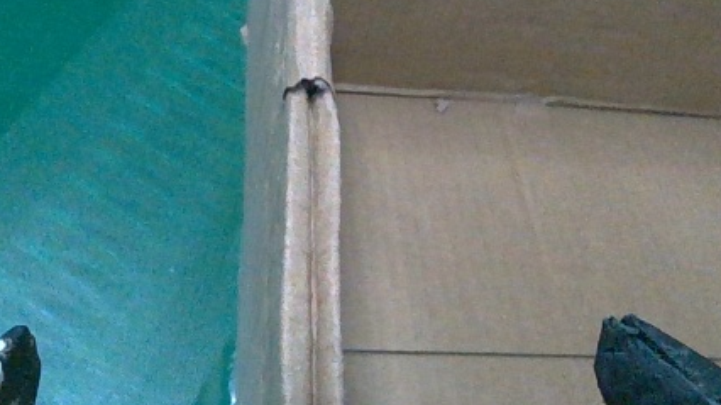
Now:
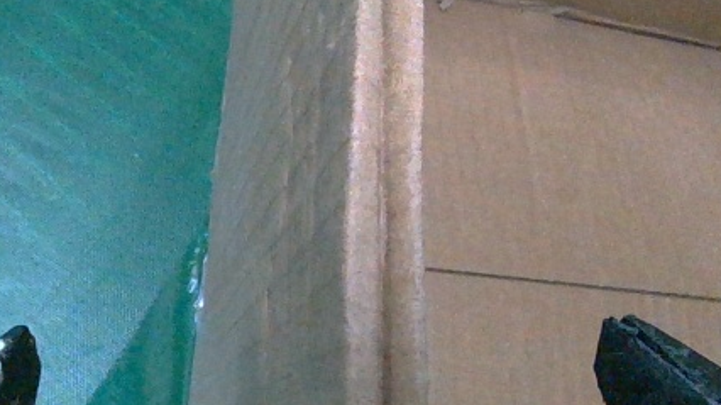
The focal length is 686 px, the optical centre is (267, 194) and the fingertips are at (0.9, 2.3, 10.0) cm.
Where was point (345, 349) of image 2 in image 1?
[282, 401]
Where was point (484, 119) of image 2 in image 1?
[489, 207]
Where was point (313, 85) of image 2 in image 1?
[274, 206]
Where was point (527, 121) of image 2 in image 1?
[531, 204]
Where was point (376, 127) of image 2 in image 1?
[305, 237]
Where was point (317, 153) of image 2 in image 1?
[275, 258]
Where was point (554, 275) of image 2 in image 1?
[574, 349]
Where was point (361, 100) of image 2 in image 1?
[291, 219]
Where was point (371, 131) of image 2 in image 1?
[300, 240]
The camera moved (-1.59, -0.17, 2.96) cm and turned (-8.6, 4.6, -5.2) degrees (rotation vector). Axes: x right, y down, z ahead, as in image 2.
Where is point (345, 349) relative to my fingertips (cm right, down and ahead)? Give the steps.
Same point in image 1: (282, 401)
Lens distortion: small
Corrected for the turn = (282, 401) rotated by (8.6, -4.6, 5.2) degrees = (214, 291)
Shift in x = 214 − 345 = -131 px
Pixels from centre = 214 − 267 = -53 px
Depth = (focal length × move right − pixels from centre × move ahead) / shift = (686 × (-1.59) − (-53) × 2.96) / (-131) = (-1090.74 − (-156.88)) / (-131) = -933.86 / (-131) = 7.1 cm
Right of the camera = (x − centre x) × depth / focal length = (345 − 267) × 7.1 / 686 = 0.8 cm
Down from the camera = (y − centre y) × depth / focal length = (349 − 194) × 7.1 / 686 = 1.6 cm
Offset = (right, down, depth) − fingertips = (0.8, 1.6, 7.1) − (0.9, 2.3, 10.0) = (-0.1, -0.7, -2.9) cm
Between the fingers? no
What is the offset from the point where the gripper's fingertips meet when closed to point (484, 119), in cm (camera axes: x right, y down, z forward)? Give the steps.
Same point in image 1: (489, 207)
Lens distortion: small
Corrected for the turn = (489, 207) rotated by (8.6, -4.6, 5.2) degrees = (433, 122)
Shift in x = 433 − 484 = -51 px
Pixels from centre = 433 − 267 = 166 px
Depth = (focal length × move right − pixels from centre × move ahead) / shift = (686 × (-1.59) − 166 × 2.96) / (-51) = (-1090.74 − 491.36) / (-51) = -1582.1 / (-51) = 31.0 cm
Right of the camera = (x − centre x) × depth / focal length = (484 − 267) × 31.0 / 686 = 9.8 cm
Down from the camera = (y − centre y) × depth / focal length = (119 − 194) × 31.0 / 686 = -3.4 cm
Offset = (right, down, depth) − fingertips = (9.8, -3.4, 31.0) − (0.9, 2.3, 10.0) = (8.9, -5.7, 21.0) cm
Between the fingers? no
